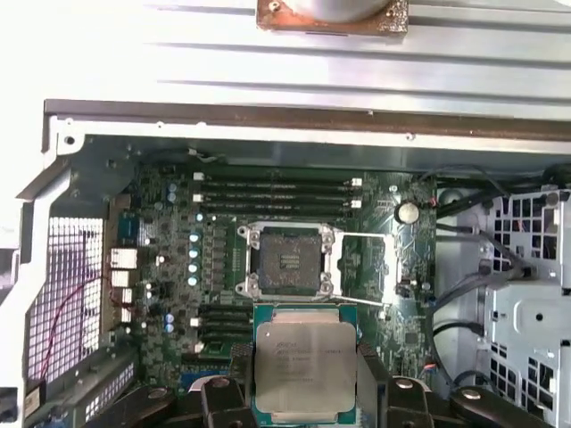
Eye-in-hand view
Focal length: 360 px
> please estimate depth for the cpu @ column 305, row 369
[A] 25.9cm
[B] 77.4cm
[C] 44.8cm
[D] 15.0cm
D
> Where along the depth axis is the spot at pixel column 311, row 91, counting from the camera?
[A] 78.8cm
[B] 167.3cm
[C] 37.1cm
[D] 355.5cm
C
> Is the spot at pixel column 260, row 402 farther from the camera than the spot at pixel column 338, row 279, or is it the other way around?
[A] the spot at pixel column 338, row 279
[B] the spot at pixel column 260, row 402
A
> Give me the depth of the spot at pixel column 228, row 295.
[A] 53.1cm
[B] 34.2cm
B
> What distance separates the spot at pixel column 431, row 410 from the camera?
[A] 2.3cm
[B] 10.6cm
[C] 4.9cm
B
> the spot at pixel column 291, row 221 further from lens than the spot at pixel column 183, row 99
[A] No
[B] Yes
B
> Measure the straight-line distance from the cpu @ column 305, row 369 to the spot at pixel column 228, row 295.
[A] 14.3cm
[B] 20.2cm
[C] 28.5cm
B
